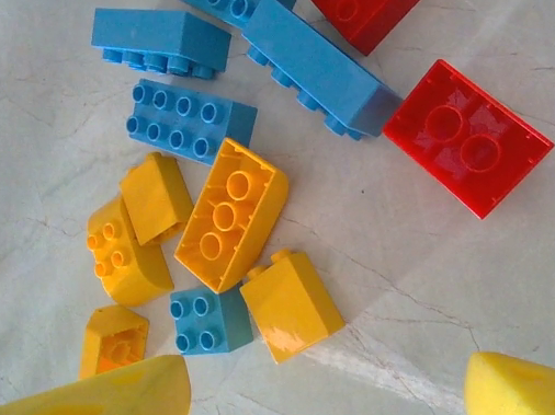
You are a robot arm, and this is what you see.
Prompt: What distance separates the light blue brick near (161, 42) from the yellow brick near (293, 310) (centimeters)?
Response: 13.4 cm

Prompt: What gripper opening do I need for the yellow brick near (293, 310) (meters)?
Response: It's about 0.035 m across.

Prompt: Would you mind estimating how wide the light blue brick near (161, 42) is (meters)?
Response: 0.029 m wide.

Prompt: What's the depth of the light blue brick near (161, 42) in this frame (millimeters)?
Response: Roughly 194 mm from the viewpoint.

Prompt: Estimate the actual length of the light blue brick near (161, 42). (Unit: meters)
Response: I'd guess 0.069 m.

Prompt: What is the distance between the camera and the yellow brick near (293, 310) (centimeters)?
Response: 18.4 cm.

